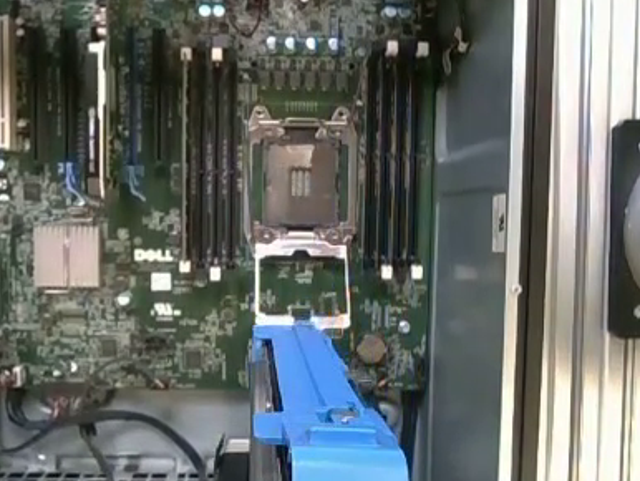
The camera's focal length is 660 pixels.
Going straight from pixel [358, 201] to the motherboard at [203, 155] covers 0.114 m.
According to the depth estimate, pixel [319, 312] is 0.468 m from the camera.
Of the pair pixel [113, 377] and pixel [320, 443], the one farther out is pixel [113, 377].
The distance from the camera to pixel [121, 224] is 0.449 m.
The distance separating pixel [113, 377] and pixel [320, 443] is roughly 0.377 m.
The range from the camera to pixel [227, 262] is 0.449 m.
